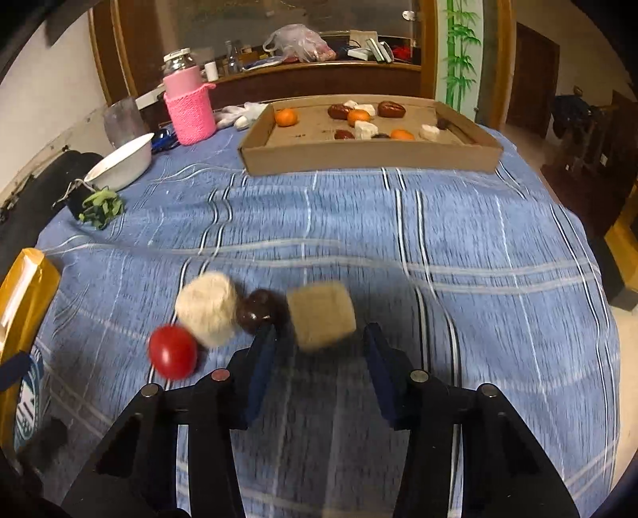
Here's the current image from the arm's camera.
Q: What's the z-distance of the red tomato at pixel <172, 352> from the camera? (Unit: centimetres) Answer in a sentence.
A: Looking through the camera, the red tomato at pixel <172, 352> is about 10.5 centimetres away.
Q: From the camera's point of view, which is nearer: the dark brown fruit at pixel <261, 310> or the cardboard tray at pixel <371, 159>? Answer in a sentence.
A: Of the dark brown fruit at pixel <261, 310> and the cardboard tray at pixel <371, 159>, the lower depth value goes to the dark brown fruit.
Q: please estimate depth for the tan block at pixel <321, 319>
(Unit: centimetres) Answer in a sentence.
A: From the viewpoint of this photo, the tan block at pixel <321, 319> is 11.1 centimetres away.
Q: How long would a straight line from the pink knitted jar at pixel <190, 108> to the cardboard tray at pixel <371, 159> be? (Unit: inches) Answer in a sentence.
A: The actual distance between the pink knitted jar at pixel <190, 108> and the cardboard tray at pixel <371, 159> is close to 12.8 inches.
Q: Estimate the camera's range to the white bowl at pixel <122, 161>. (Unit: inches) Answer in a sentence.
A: The camera is separated from the white bowl at pixel <122, 161> by 10.2 inches.
